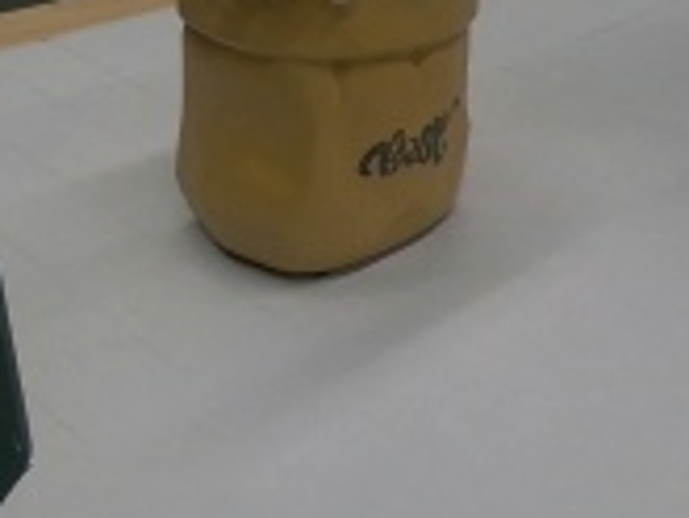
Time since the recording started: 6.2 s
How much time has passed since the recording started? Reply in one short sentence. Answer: 6.2 seconds have passed since the recording started.
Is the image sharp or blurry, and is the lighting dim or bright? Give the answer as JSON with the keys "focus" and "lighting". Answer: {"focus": "blurry", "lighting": "dim"}
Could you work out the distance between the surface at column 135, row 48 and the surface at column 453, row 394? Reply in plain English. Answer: Taking depth into account, the surface at column 135, row 48 and the surface at column 453, row 394 are 24.8 cm apart.
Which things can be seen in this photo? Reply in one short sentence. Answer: A mustard-yellow container with dark lettering stands on a pale grey surface, with part of a dark object at the left edge and a strip of tan at the top left.
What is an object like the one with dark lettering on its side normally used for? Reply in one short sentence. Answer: It looks like a container, which is normally used for holding or storing things.
